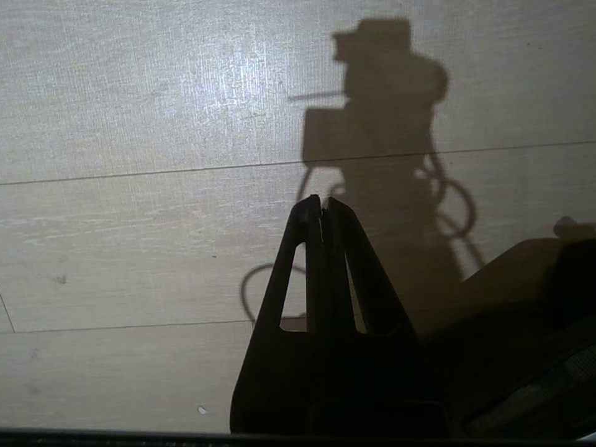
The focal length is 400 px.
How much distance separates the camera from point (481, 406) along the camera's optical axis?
32.3 centimetres

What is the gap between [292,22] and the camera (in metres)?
0.384

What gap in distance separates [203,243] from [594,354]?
1.215ft

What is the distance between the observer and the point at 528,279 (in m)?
0.485

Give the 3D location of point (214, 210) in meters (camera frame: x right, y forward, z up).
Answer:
(-0.093, 0.451, 0.015)

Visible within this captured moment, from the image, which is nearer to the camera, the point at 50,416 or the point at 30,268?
the point at 30,268

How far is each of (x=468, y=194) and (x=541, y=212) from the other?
0.287 ft

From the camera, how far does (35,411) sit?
564 millimetres

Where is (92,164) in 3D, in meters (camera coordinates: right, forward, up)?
(-0.223, 0.431, 0.064)

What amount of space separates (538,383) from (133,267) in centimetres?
41.8

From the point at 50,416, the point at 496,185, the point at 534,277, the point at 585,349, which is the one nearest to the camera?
the point at 585,349

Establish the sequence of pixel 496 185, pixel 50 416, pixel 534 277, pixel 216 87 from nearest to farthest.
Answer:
1. pixel 216 87
2. pixel 496 185
3. pixel 534 277
4. pixel 50 416

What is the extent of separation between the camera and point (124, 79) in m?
0.400

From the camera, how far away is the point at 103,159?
1.407 ft

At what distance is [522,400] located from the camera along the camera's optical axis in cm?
30.1

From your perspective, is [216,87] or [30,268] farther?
[30,268]

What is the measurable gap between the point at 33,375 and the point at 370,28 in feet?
1.988

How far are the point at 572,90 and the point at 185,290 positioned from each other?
46.9 cm

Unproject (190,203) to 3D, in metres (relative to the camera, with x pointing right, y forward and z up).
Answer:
(-0.120, 0.447, 0.022)

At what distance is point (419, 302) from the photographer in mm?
495

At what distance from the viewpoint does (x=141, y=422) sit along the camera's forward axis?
564mm

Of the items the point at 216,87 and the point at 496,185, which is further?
the point at 496,185

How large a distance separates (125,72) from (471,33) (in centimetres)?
34.0
